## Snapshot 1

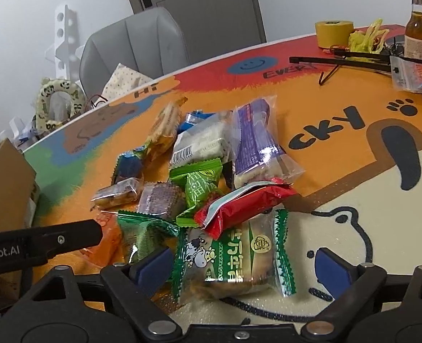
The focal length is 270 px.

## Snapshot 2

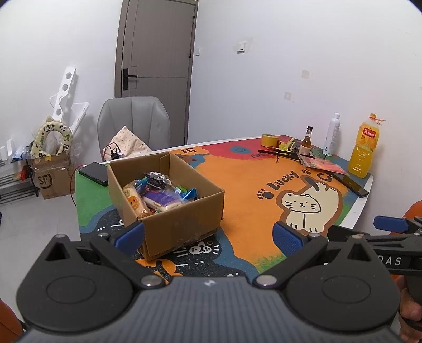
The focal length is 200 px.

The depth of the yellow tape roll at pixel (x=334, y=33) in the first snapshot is 438mm.
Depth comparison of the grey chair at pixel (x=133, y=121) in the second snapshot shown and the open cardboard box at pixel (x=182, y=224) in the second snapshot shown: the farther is the grey chair.
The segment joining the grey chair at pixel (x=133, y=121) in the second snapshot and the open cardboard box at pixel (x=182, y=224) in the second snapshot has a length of 1108mm.
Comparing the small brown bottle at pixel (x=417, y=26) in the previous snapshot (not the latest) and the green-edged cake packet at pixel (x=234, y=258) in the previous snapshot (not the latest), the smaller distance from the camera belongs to the green-edged cake packet.
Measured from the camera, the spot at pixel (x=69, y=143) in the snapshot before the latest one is 470mm away.
